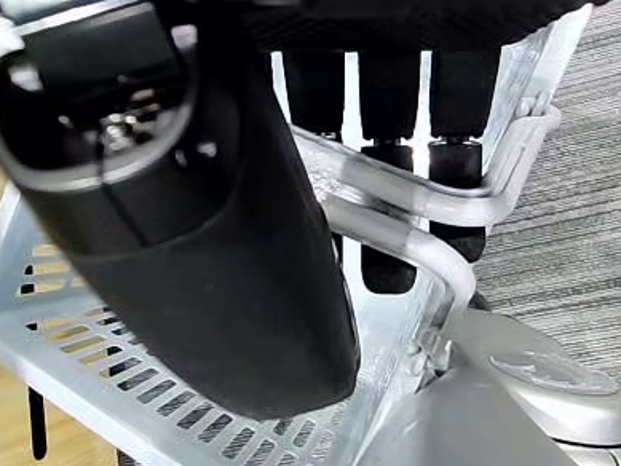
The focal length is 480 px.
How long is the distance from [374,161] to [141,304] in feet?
0.199

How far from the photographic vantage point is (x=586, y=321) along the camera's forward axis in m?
0.545

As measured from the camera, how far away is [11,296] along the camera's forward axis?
0.329 m

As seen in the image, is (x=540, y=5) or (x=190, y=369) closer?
(x=540, y=5)

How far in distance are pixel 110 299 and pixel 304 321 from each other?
0.096 ft

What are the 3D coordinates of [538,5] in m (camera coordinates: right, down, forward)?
(0.029, -0.029, 0.057)

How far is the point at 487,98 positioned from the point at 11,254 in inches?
12.25

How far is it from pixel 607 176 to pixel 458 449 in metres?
0.536

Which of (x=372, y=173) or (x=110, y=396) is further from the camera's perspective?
(x=110, y=396)

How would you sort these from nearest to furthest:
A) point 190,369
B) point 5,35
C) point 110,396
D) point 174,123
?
point 174,123, point 190,369, point 5,35, point 110,396

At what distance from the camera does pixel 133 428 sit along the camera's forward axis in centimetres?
30.7

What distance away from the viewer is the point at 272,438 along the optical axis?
33.7cm

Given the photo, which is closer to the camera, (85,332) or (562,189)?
(85,332)

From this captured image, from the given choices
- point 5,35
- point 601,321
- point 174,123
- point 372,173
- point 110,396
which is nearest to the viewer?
point 174,123

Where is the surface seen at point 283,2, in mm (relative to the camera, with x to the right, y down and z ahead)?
(-3, -28, 56)

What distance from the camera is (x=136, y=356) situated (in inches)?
13.52

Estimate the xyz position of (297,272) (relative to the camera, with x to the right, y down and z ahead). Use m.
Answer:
(-0.002, 0.006, 0.075)

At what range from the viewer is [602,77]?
57.1 cm

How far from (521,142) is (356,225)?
0.052 meters

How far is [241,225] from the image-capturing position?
0.063m

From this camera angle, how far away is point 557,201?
567 millimetres

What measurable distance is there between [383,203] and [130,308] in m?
0.059

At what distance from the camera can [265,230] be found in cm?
6.6
